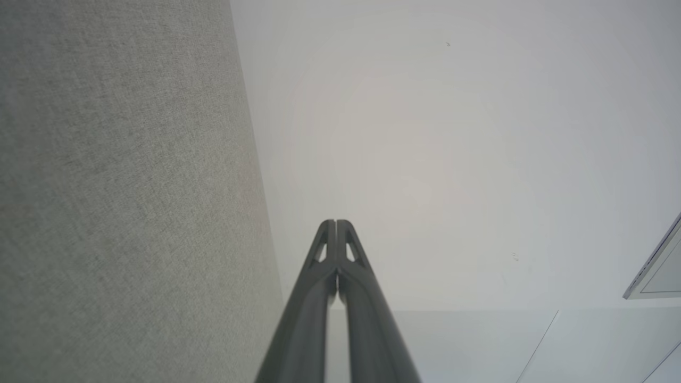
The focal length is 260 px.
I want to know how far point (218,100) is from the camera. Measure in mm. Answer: ~276 mm
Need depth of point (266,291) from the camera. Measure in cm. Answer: ~42.1 cm
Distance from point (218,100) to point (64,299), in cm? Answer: ~21.4 cm
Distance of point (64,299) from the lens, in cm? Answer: ~11.8 cm
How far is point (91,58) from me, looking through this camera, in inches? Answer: ~5.3 in
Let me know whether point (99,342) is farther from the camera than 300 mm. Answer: No
